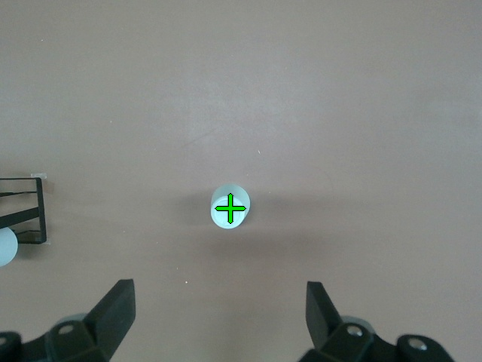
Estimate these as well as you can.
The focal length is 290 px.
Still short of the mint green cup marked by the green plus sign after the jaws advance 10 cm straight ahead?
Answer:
yes
